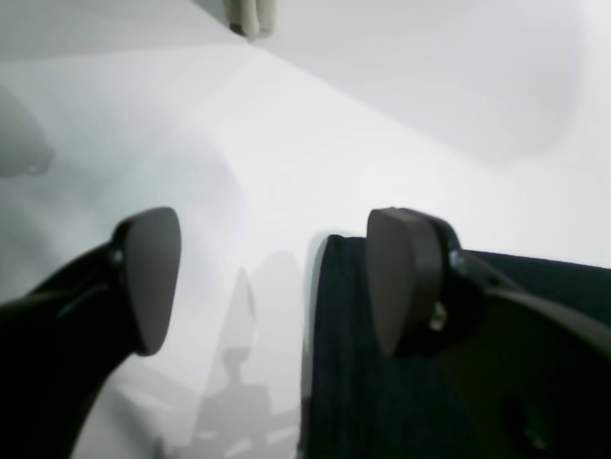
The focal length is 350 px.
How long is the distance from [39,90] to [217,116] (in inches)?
5.04

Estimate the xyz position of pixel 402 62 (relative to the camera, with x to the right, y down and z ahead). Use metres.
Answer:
(0.060, -0.104, 0.221)

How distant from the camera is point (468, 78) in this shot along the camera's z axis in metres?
0.219

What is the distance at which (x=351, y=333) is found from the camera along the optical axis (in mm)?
200

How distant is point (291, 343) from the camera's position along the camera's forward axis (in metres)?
0.204

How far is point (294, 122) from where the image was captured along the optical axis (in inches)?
8.55

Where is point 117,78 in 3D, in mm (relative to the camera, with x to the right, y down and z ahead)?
(-126, -101, 222)

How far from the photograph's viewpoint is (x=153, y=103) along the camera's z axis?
0.721 ft

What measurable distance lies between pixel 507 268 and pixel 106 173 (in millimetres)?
250

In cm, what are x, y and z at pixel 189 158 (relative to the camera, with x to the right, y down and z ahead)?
(-7.4, -4.5, 21.5)

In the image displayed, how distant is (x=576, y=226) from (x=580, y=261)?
20 millimetres

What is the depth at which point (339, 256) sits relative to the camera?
8.10 inches

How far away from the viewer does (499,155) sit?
0.213 m

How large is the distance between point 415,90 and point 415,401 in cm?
18.2

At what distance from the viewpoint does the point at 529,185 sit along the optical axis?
211mm

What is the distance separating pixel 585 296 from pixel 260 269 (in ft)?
0.600

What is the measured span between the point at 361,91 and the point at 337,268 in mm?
111

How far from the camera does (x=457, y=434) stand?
0.192m
